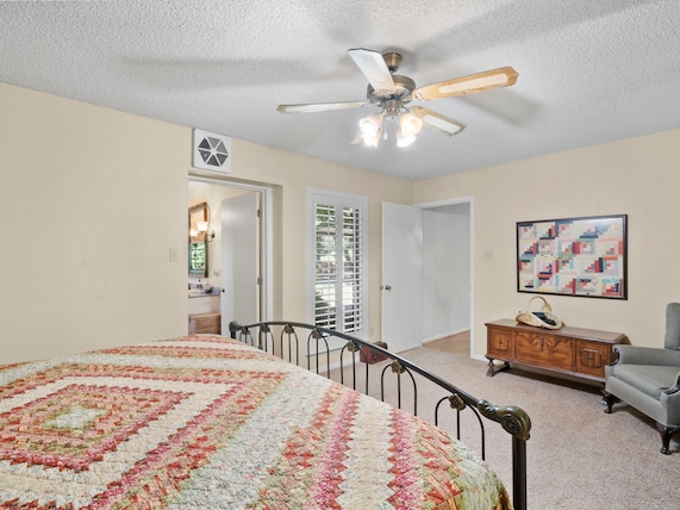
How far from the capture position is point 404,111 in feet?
7.57

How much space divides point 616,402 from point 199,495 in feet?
11.7

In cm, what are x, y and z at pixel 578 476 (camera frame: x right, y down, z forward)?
(137, 127, 210)

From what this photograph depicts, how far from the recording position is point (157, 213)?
3.00 metres

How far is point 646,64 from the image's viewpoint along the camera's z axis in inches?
82.1

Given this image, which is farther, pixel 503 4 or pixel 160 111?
pixel 160 111

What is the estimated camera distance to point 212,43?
6.25 ft

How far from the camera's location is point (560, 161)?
152 inches

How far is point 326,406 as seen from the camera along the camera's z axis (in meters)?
1.32

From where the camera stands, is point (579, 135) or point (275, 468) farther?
point (579, 135)

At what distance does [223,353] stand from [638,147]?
3.94 m

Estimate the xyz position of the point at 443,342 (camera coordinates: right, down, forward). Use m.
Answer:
(1.56, 1.32, 5.50)

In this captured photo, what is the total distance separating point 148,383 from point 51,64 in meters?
1.95

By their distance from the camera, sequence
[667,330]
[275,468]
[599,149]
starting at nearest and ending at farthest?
[275,468] → [667,330] → [599,149]

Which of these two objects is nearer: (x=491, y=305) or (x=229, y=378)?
(x=229, y=378)

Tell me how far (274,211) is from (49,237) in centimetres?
193

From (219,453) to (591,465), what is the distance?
7.63 ft

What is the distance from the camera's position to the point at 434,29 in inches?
69.7

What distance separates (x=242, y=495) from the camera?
2.72 feet

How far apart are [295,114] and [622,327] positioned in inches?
140

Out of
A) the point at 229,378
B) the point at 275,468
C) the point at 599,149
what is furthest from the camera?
the point at 599,149

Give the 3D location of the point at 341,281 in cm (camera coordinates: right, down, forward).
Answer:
(1, 31, 430)

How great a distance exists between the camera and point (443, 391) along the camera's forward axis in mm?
3386
